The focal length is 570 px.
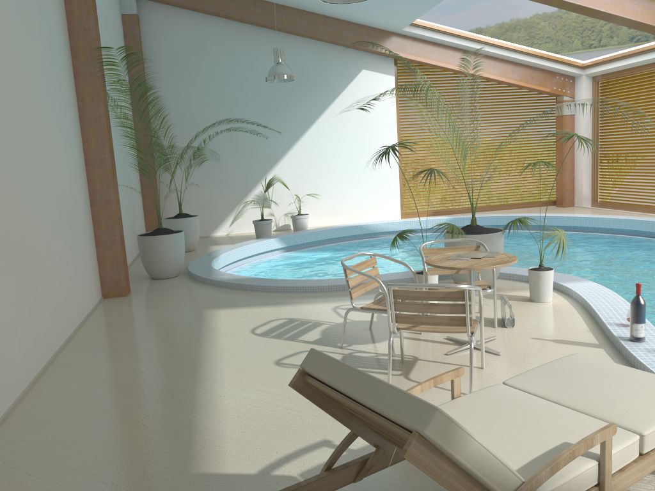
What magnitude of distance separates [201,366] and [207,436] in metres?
1.23

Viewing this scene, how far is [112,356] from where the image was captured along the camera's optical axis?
192 inches

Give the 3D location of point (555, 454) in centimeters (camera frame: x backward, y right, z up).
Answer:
(-209, 84, -77)

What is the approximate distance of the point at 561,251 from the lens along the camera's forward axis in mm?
9607

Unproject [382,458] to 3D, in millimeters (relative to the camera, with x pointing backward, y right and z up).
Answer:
(-2399, 234, -902)

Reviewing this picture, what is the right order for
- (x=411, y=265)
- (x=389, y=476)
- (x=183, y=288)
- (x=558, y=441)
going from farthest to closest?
1. (x=411, y=265)
2. (x=183, y=288)
3. (x=389, y=476)
4. (x=558, y=441)

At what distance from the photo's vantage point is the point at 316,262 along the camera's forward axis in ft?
33.0

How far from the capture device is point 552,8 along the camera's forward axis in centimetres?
1779

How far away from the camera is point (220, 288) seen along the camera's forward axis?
7287 mm

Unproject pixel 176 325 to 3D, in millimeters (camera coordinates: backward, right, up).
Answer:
(-5689, -1511, -805)

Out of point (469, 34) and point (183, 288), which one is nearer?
point (183, 288)

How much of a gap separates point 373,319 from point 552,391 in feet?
9.52

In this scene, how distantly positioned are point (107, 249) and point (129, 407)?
12.0 ft

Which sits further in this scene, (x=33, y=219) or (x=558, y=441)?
(x=33, y=219)

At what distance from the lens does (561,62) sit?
12.7 m

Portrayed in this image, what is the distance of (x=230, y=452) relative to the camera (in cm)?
313

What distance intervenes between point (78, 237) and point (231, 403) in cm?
341

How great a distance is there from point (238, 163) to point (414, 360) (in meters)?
8.88

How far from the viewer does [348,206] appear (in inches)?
512

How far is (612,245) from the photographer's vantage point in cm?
983

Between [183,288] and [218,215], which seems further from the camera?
[218,215]

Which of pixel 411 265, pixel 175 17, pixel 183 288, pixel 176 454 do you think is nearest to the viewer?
pixel 176 454

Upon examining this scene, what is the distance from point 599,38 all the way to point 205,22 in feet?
40.2
